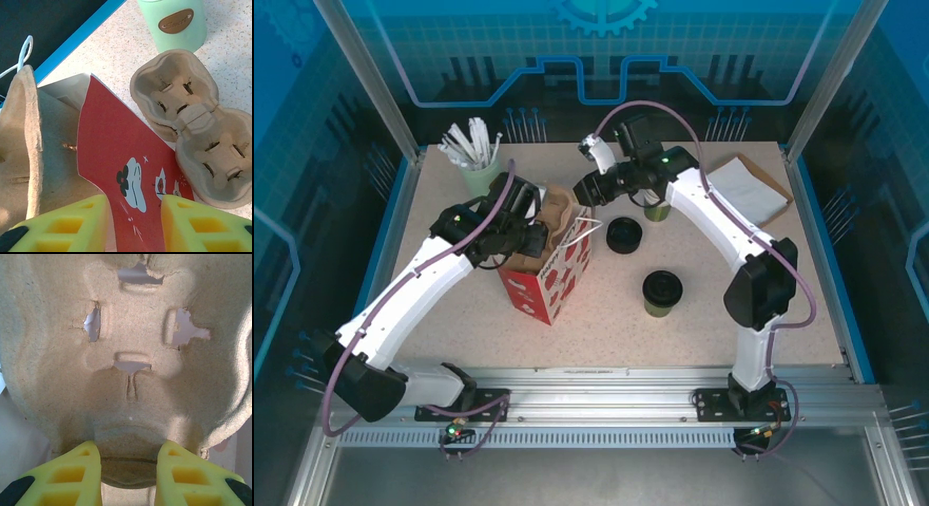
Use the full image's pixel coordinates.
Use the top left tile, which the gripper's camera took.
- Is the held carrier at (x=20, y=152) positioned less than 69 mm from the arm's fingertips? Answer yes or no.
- no
